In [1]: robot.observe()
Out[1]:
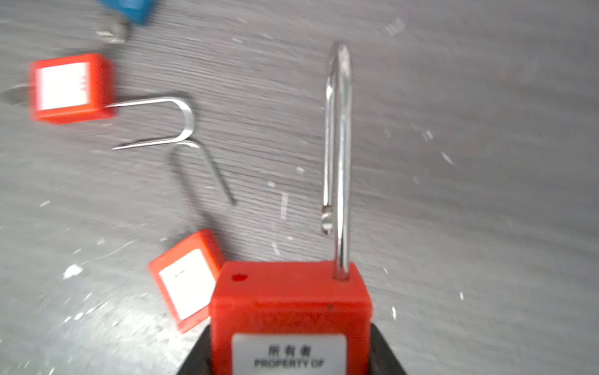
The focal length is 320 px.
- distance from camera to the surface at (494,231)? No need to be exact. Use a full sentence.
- The depth of the surface at (494,231) is 210 millimeters.
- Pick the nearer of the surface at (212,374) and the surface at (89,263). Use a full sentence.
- Between the surface at (212,374) and the surface at (89,263), the one that comes first in depth is the surface at (212,374).
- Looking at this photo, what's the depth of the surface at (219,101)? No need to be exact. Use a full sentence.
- The camera sees the surface at (219,101) at a depth of 219 millimeters.
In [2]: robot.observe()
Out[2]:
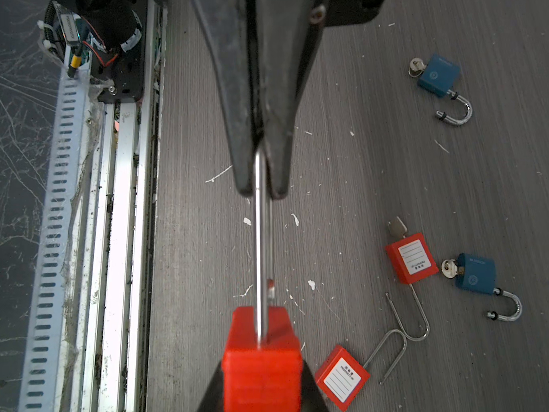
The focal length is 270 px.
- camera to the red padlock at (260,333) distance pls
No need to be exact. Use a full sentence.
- The distance from the camera to the red padlock at (260,333) is 74 millimeters.
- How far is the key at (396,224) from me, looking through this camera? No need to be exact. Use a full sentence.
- The key at (396,224) sits 336 millimeters from the camera.
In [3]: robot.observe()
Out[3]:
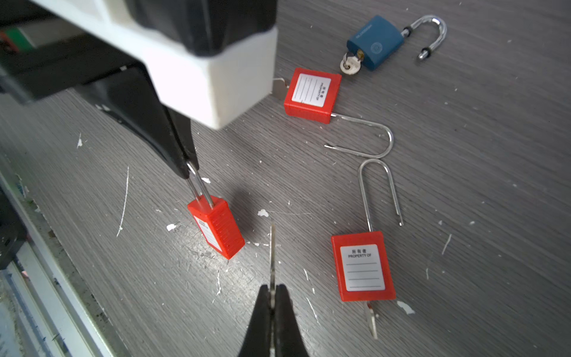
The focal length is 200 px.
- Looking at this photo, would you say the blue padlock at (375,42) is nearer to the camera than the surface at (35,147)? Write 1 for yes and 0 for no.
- 1
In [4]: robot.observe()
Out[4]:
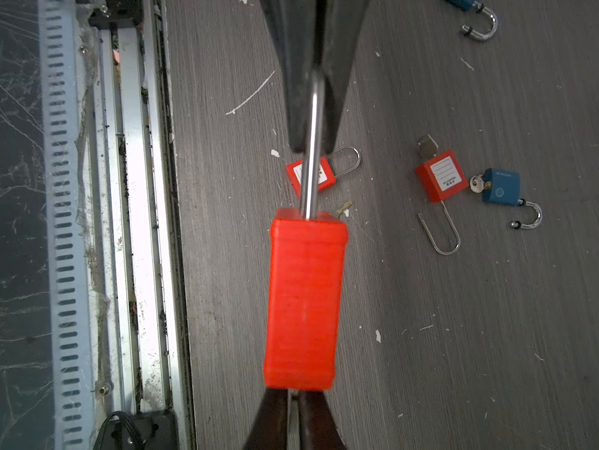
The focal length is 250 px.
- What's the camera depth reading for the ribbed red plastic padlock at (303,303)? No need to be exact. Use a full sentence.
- Seen from the camera, the ribbed red plastic padlock at (303,303) lies at a depth of 67 millimeters.
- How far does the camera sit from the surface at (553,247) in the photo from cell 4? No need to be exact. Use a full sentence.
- The z-distance from the camera to the surface at (553,247) in the photo from cell 4 is 312 millimeters.
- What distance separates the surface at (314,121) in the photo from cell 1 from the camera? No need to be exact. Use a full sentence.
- Along the camera's viewing axis, the surface at (314,121) in the photo from cell 1 is 216 millimeters out.
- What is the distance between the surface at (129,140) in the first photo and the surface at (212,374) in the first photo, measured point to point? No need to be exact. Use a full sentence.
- The distance of the surface at (129,140) in the first photo from the surface at (212,374) in the first photo is about 188 millimeters.
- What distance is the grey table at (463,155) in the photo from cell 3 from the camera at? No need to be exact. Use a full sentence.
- The grey table at (463,155) in the photo from cell 3 is at a depth of 167 millimeters.
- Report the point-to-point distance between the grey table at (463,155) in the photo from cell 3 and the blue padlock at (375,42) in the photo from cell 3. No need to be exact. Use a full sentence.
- The grey table at (463,155) in the photo from cell 3 and the blue padlock at (375,42) in the photo from cell 3 sit about 121 millimeters from each other.
